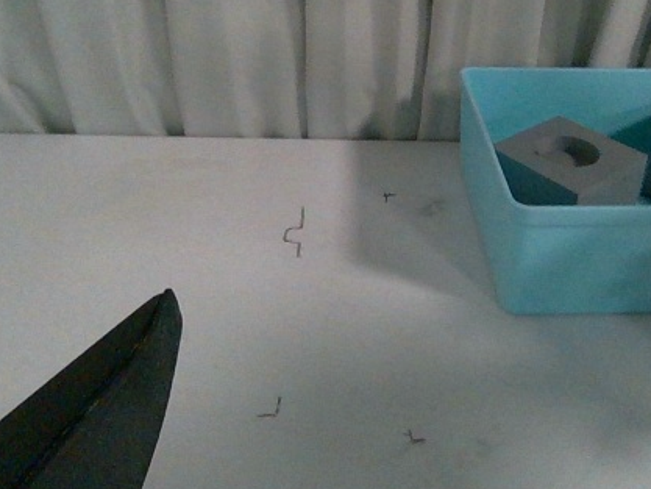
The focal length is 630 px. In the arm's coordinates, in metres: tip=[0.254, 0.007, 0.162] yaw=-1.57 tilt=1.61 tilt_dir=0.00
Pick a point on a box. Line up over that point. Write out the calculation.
Box: at (615, 244)
Where the gripper would land: below the image
Offset right in the image: about 0.170 m
Offset up in the image: about 0.268 m
Image right, in the arm's axes = (cos(yaw), sin(yaw)) = (cos(-1.57), sin(-1.57)) = (0.001, -1.000)
Image up, in the arm's axes = (-sin(yaw), cos(yaw)) = (1.000, 0.001)
Move = offset right * image right + offset up * image up = 0.170 * (0.001, -1.000) + 0.268 * (1.000, 0.001) = (0.268, -0.170) m
Goal = tip + move = (0.254, 0.007) + (0.268, -0.170) = (0.522, -0.163) m
Distance to move = sqrt(0.268^2 + (-0.170)^2) = 0.317 m
Lined up to begin with (within 0.02 m)? 0.317 >= 0.02, so no
